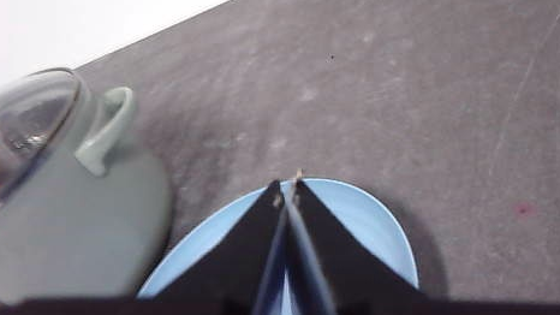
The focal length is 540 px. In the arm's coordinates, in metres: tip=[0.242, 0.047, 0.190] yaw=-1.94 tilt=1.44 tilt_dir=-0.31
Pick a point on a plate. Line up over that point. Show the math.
Plate: at (368, 230)
Spot straight below the gripper: below the image
Gap right in the image: about -0.020 m
Gap up in the image: about 0.148 m
Image right, in the arm's axes = (cos(yaw), sin(yaw)) = (cos(-1.94), sin(-1.94)) = (-0.361, -0.933)
Image up, in the arm's axes = (-sin(yaw), cos(yaw)) = (0.933, -0.361)
Move = gap right * image right + gap up * image up = -0.020 * (-0.361, -0.933) + 0.148 * (0.933, -0.361) = (0.145, -0.035) m
New position = tip + move = (0.242, 0.047) + (0.145, -0.035) = (0.387, 0.012) m
Length of the move = sqrt(0.145^2 + (-0.035)^2) = 0.149 m
Lined up to begin with (within 0.02 m)? 0.149 >= 0.02, so no
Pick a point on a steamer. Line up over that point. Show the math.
Steamer: at (49, 213)
Spot straight below the gripper: below the image
Gap right in the image: about -0.196 m
Gap up in the image: about 0.154 m
Image right, in the arm's axes = (cos(yaw), sin(yaw)) = (cos(-1.94), sin(-1.94)) = (-0.361, -0.933)
Image up, in the arm's axes = (-sin(yaw), cos(yaw)) = (0.933, -0.361)
Move = gap right * image right + gap up * image up = -0.196 * (-0.361, -0.933) + 0.154 * (0.933, -0.361) = (0.214, 0.127) m
New position = tip + move = (0.242, 0.047) + (0.214, 0.127) = (0.456, 0.174) m
Length of the move = sqrt(0.214^2 + 0.127^2) = 0.249 m
Lined up to begin with (within 0.02 m)? 0.249 >= 0.02, so no
